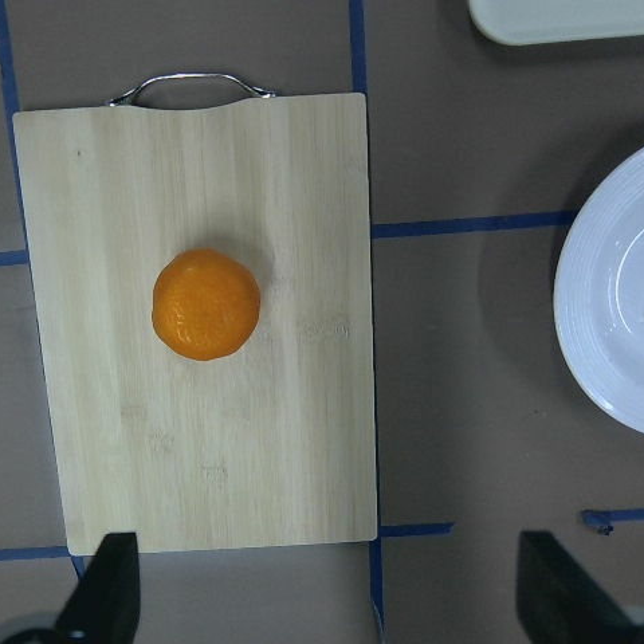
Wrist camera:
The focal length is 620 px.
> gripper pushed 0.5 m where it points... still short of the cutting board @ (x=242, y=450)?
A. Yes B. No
B
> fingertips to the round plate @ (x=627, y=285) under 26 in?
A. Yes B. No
A
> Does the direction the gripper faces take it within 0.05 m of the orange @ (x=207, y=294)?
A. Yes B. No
B
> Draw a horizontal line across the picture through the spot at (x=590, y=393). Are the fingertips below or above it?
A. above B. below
B
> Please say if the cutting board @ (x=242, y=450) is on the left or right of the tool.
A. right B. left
B
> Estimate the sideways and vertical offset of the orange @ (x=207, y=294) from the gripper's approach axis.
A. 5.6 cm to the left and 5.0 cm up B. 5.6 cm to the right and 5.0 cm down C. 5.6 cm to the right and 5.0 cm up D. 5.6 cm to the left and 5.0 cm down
A
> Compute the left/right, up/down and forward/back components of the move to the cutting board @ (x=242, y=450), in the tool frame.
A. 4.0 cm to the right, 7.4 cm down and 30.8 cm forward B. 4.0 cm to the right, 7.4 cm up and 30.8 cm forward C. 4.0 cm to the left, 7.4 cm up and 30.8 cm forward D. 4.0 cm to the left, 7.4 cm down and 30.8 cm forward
D
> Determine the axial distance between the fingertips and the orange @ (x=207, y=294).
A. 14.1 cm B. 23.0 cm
B
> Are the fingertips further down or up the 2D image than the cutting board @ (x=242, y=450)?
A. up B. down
B
